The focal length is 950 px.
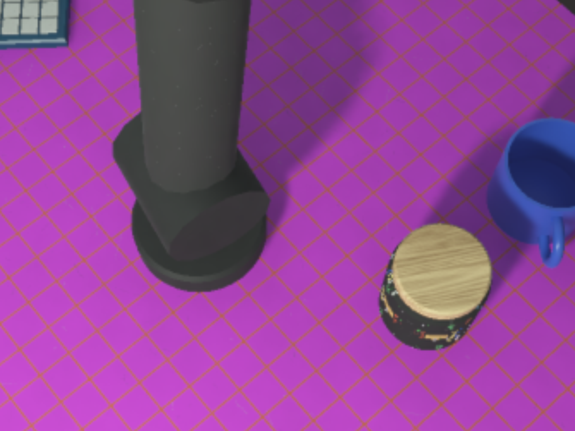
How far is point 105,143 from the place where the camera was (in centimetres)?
91.3

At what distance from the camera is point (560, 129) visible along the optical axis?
84.9cm

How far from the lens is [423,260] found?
0.761m

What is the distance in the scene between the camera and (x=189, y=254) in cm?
77.0

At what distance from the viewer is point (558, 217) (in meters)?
0.811

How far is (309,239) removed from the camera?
875 mm

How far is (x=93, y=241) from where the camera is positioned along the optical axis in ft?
2.864

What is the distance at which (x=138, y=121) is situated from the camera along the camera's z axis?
74.5 centimetres
